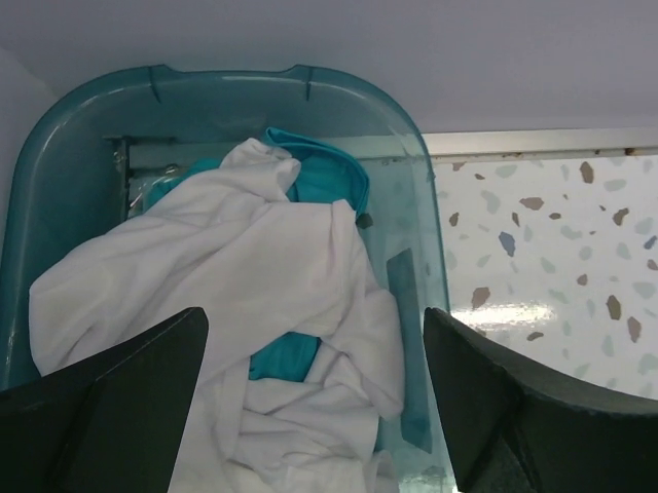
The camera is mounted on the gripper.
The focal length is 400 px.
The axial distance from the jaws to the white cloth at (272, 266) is 8.2 cm.
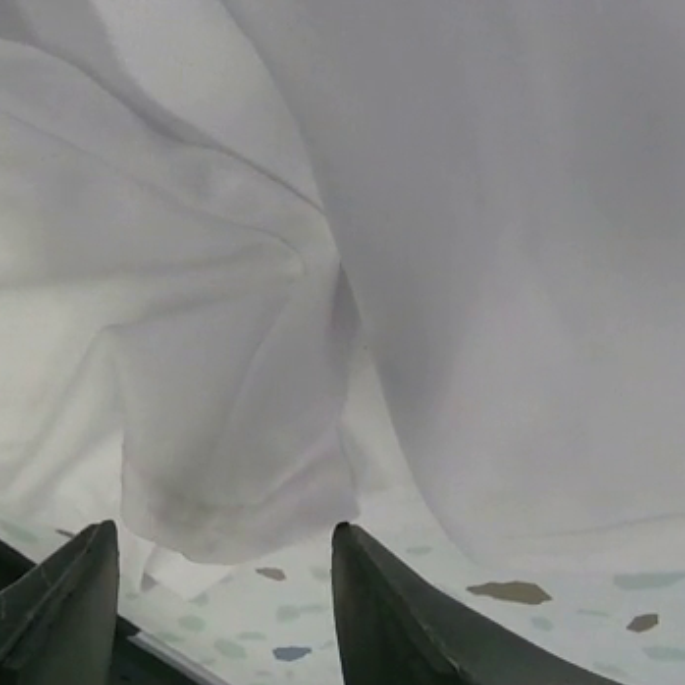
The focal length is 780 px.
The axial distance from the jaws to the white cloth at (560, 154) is 4.4 cm.
